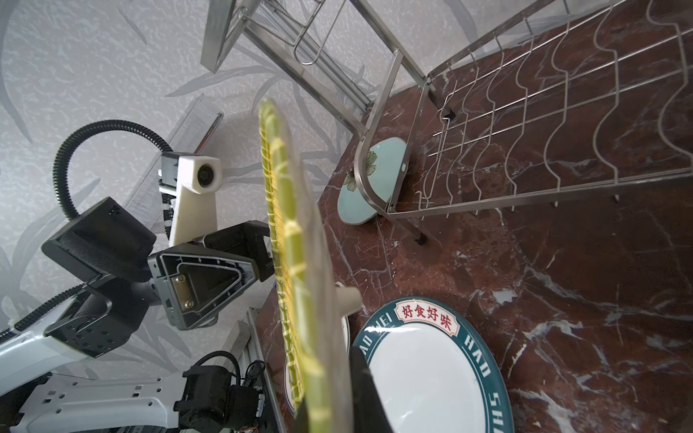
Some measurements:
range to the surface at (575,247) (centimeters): 22.8
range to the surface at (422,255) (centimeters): 35.6
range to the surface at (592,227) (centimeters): 22.5
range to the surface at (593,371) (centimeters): 18.6
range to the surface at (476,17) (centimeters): 43.5
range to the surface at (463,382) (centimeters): 24.2
